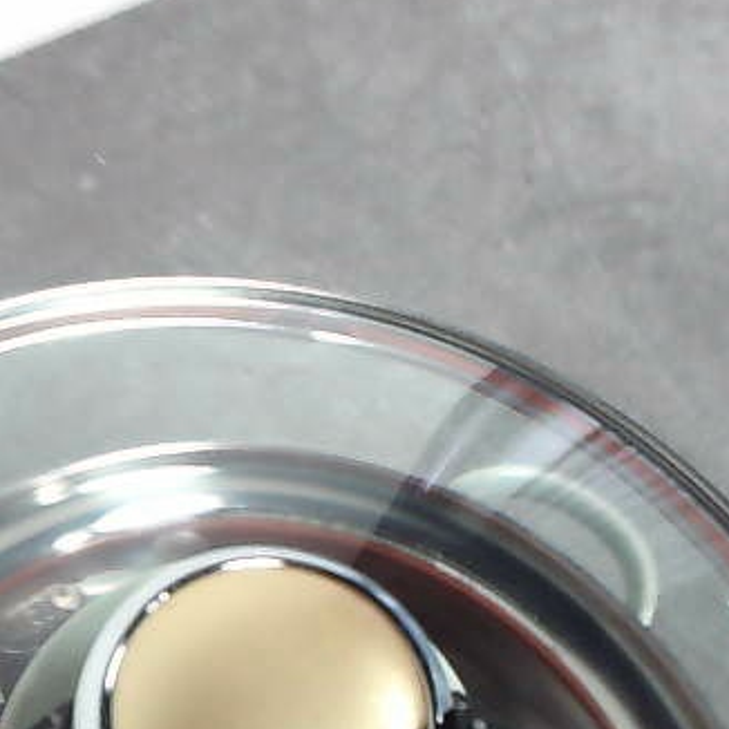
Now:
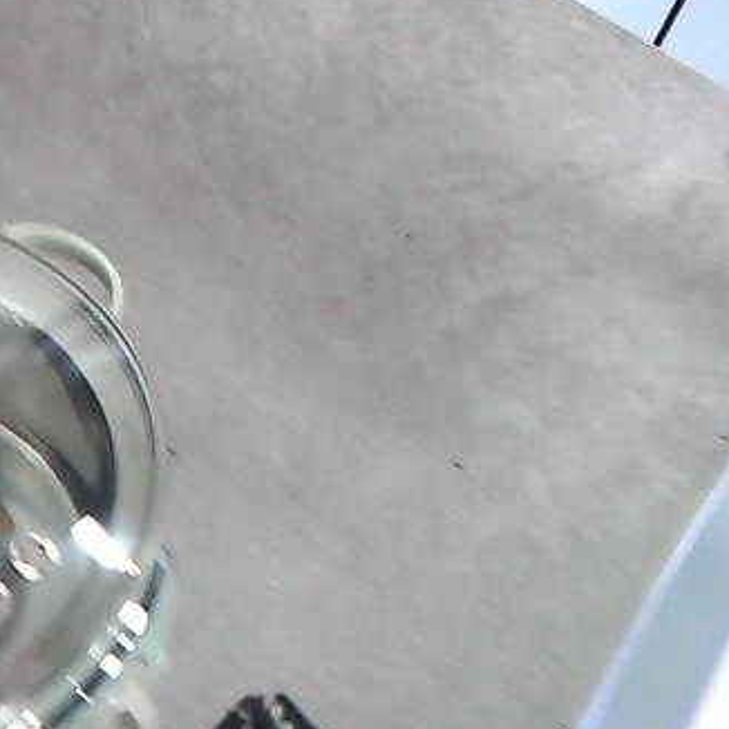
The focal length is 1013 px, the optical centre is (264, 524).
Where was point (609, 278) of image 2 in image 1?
out of view
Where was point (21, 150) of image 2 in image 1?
[405, 303]
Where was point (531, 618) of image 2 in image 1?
out of view
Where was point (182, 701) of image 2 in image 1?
out of view
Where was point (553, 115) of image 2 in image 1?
out of view
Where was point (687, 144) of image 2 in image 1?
out of view
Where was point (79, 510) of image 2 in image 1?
out of view
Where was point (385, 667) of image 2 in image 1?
out of view
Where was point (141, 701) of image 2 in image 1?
out of view
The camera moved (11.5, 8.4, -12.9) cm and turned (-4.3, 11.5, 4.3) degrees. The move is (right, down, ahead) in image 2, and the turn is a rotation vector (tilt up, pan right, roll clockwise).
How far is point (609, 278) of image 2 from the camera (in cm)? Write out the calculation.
Match in image 1: out of view, so can't triangulate
Depth by eye ≈ 69.5 cm
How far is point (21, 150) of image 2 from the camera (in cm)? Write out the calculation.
Match in image 1: (405, 303)
Lens distortion: small
Corrected for the turn = (405, 303) rotated by (4.3, -11.5, -4.3) degrees = (181, 221)
Parallax in x = 181 − 21 = 160 px
Pixels from centre = 181 − 264 = -83 px
Depth = (focal length × move right − pixels from centre × move ahead) ÷ parallax = (1013 × 11.5 − (-83) × (-12.9)) ÷ 160 = (11649.5 − 1070.7) ÷ 160 = 10578.8 ÷ 160 = 66.1 cm
